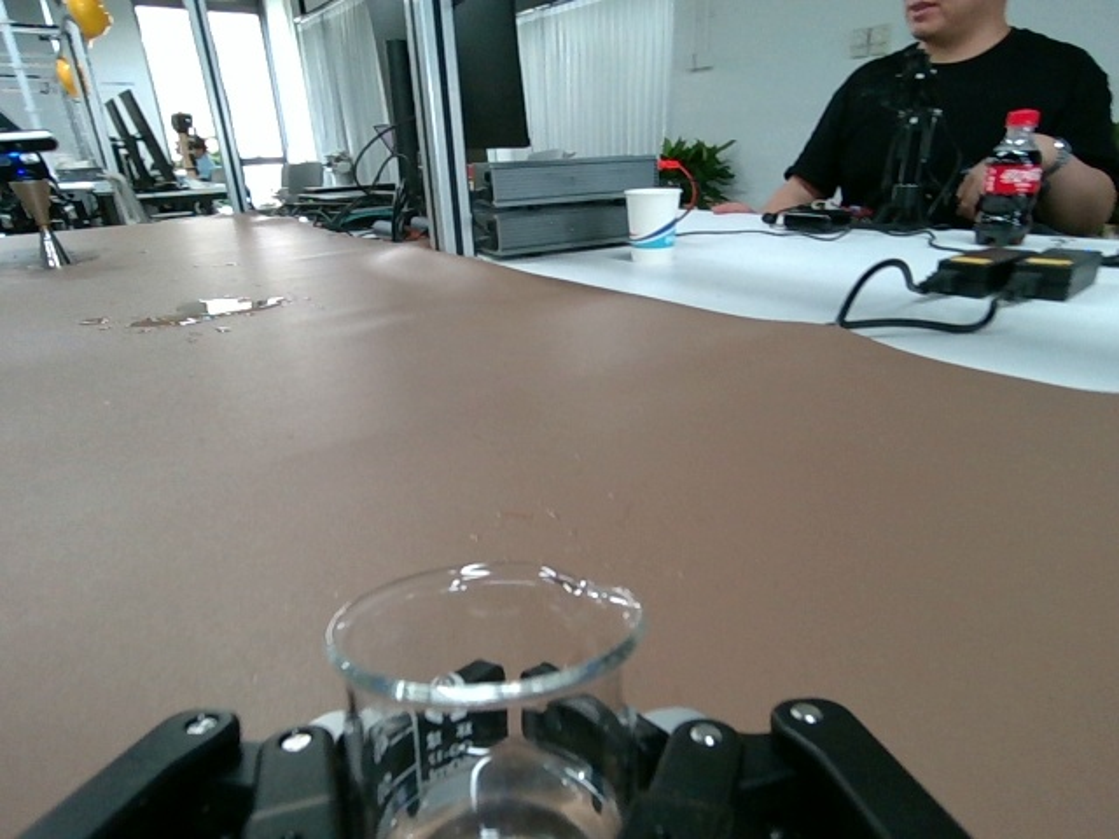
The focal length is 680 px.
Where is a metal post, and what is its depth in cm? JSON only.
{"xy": [235, 200], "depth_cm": 168.2}
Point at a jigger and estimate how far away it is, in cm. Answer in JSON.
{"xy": [37, 201], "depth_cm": 84.4}
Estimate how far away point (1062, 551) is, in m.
0.23
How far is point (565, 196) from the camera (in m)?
0.92
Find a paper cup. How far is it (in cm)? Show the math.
Position in the image: (651, 208)
Edge pixels: (653, 187), (653, 261)
Apparent size = 261 - 187 = 74 px
Real size ≈ 8.6 cm
Distance = focal length × real size / apparent size = 680 × 8.6 / 74 = 79.0 cm
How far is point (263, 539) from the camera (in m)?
0.26
